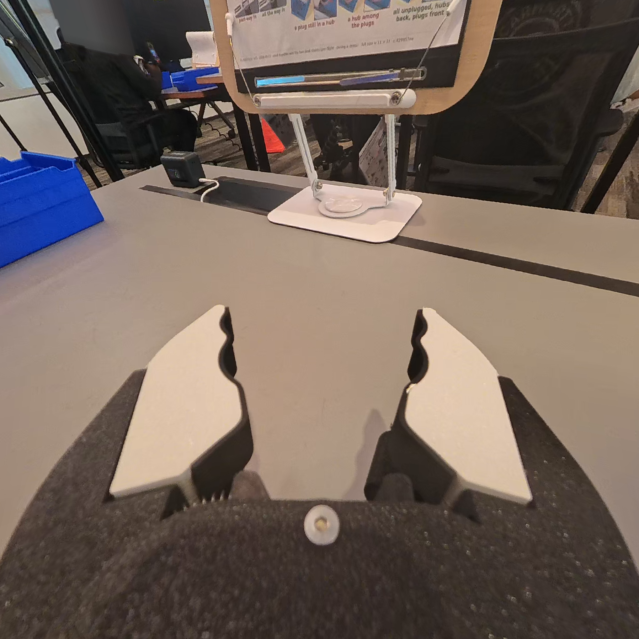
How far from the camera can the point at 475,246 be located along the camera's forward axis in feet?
1.223

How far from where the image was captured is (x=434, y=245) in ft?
1.257

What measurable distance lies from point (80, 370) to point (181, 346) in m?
0.275

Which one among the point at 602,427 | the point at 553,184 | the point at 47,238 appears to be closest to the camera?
the point at 602,427

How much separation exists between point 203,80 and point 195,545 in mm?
2537

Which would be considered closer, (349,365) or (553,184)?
(349,365)

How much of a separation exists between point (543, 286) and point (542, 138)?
84.8cm

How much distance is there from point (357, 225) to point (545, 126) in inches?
32.26

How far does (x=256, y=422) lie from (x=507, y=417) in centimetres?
19.3

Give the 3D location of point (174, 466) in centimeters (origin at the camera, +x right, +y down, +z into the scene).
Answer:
(-3.1, 3.2, 6.1)

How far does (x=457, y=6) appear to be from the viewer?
0.263 meters

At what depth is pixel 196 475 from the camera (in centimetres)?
6.1

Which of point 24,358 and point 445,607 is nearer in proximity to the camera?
point 445,607

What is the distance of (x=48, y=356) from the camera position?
0.307 metres

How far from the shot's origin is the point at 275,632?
0.122 ft

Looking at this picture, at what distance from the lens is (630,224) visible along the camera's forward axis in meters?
0.369

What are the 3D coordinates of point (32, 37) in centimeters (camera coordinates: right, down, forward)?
(-88.2, -86.7, 92.5)

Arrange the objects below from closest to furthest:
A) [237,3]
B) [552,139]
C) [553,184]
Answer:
[237,3], [552,139], [553,184]

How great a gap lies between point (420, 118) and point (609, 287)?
3.580 feet

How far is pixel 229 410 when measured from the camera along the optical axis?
74 millimetres

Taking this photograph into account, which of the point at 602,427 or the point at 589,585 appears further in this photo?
the point at 602,427

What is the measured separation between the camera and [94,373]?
283 mm

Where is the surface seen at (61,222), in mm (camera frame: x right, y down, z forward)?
(-442, -165, 504)
